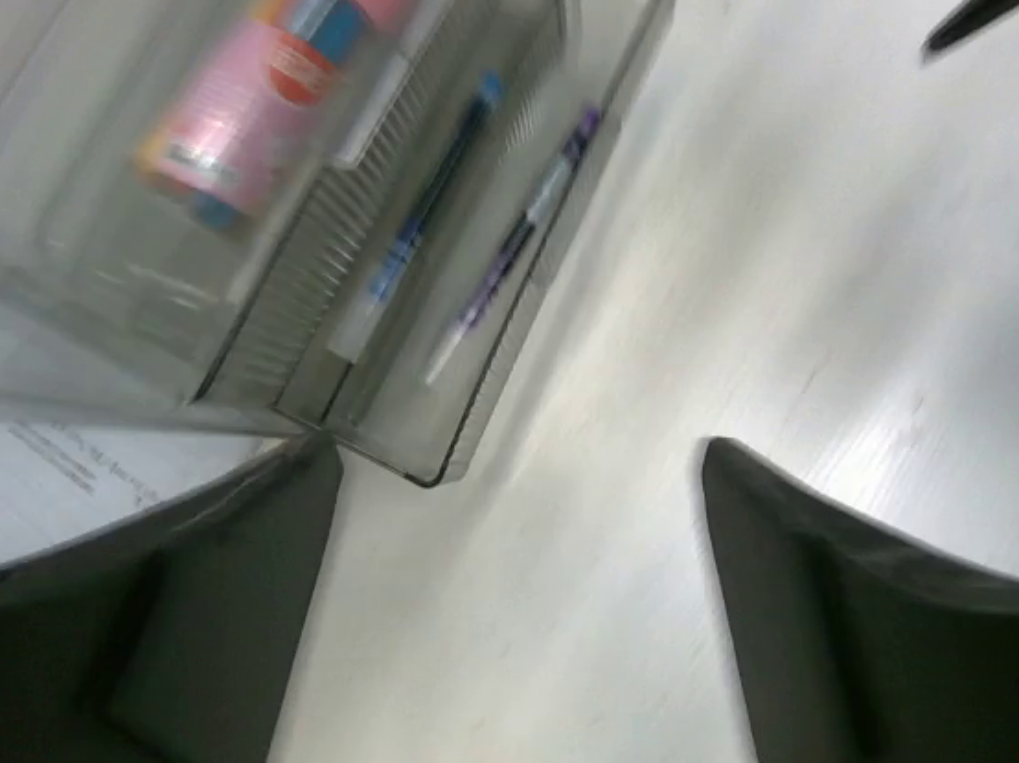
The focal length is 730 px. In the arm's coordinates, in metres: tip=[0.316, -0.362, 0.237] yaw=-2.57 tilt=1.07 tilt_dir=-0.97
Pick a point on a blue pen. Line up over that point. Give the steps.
Blue pen: pixel (383, 280)
Where the gripper would land: (558, 482)
Offset right in the image ≈ -0.081 m
Offset up in the image ≈ 0.092 m
Image right, in the arm's axes = (cos(yaw), sin(yaw)) = (cos(-2.57), sin(-2.57)) = (-0.841, -0.541)
Image up, in the arm's axes = (-sin(yaw), cos(yaw)) = (0.541, -0.841)
Move = offset right · image right + offset up · image up = -0.081 · (-0.841, -0.541) + 0.092 · (0.541, -0.841) = (0.118, -0.034) m
Goal = tip + move = (0.316, -0.362) + (0.118, -0.034) = (0.434, -0.396) m
Length of the move = √(0.118² + (-0.034)²) = 0.123 m
Already lined up (within 0.02 m)? 0.123 ≥ 0.02, so no
